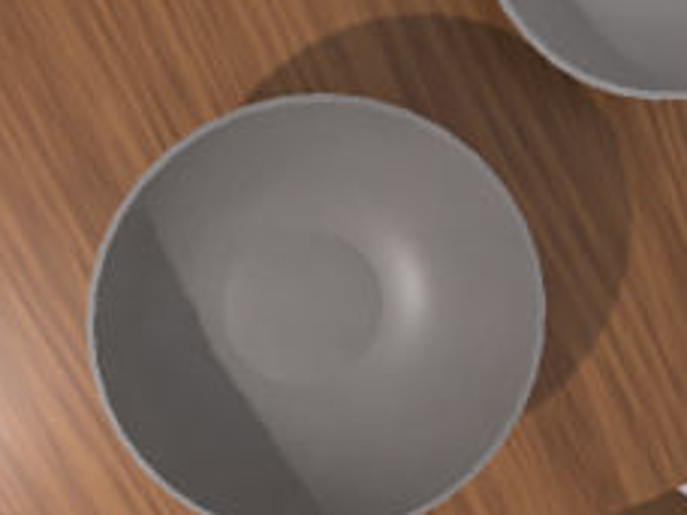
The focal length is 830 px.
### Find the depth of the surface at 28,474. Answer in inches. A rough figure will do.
Measured from the camera, the surface at 28,474 is 15 inches away.

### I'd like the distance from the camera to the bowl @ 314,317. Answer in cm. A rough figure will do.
In camera coordinates, the bowl @ 314,317 has a depth of 39 centimeters.

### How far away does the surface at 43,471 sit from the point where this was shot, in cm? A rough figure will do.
From the lens, the surface at 43,471 is about 39 centimeters away.

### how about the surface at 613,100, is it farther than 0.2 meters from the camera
Yes.

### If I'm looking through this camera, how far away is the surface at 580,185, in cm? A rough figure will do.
The camera sees the surface at 580,185 at a depth of 40 centimeters.

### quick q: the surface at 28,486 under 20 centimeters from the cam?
No.

